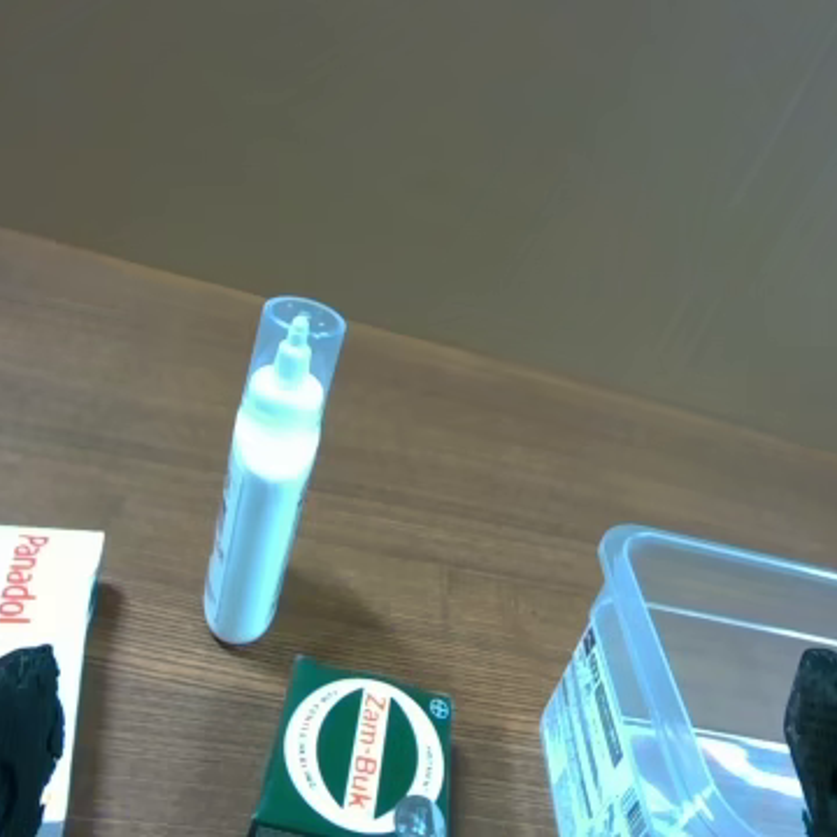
Of the right or left border of the picture, which does the white spray bottle at (266, 475) sit away from?
Right.

Is a rightward sweep from the image centre the one that risks meeting the white spray bottle at (266, 475)?
No.

